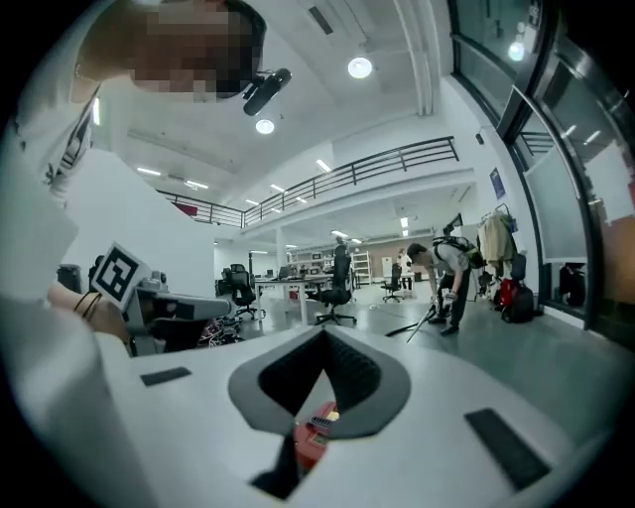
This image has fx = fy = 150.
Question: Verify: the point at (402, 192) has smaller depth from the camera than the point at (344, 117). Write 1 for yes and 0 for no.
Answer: 1

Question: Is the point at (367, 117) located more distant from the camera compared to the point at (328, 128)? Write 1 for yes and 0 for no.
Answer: 0

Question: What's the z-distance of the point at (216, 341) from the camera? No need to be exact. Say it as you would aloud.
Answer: One hundred thirty-six centimetres.

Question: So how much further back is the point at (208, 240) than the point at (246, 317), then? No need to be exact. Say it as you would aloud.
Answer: Eighty-seven centimetres.

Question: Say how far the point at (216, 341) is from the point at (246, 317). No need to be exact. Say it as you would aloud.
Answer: One hundred fifty-five centimetres.

